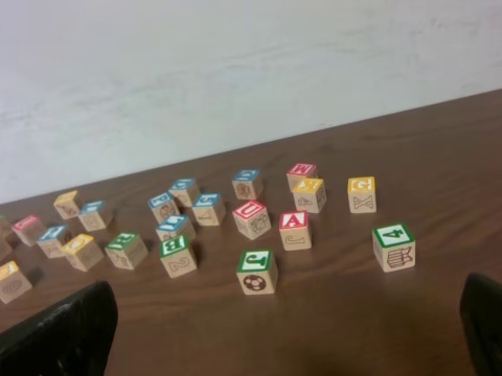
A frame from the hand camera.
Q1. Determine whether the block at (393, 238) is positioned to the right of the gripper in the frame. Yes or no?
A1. yes

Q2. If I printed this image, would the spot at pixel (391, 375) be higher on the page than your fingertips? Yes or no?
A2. no

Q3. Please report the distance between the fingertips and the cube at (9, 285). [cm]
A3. 42.7 cm

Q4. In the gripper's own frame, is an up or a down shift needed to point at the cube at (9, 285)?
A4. down

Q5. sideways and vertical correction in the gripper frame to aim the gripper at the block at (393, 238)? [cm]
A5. right: 9.9 cm and down: 9.8 cm

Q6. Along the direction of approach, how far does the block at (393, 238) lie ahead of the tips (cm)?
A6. 18.7 cm

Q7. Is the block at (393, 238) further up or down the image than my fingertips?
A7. up

